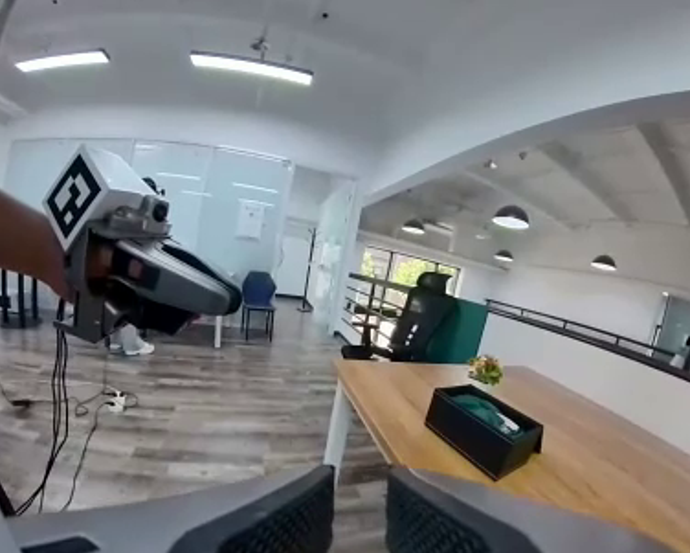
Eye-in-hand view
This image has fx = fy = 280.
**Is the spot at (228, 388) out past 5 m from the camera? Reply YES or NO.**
NO

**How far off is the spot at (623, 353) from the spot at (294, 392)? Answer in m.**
~2.19 m

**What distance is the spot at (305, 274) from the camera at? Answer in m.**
~5.56 m

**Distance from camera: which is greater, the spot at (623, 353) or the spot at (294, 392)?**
the spot at (294, 392)

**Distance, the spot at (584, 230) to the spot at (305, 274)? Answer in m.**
~6.13 m

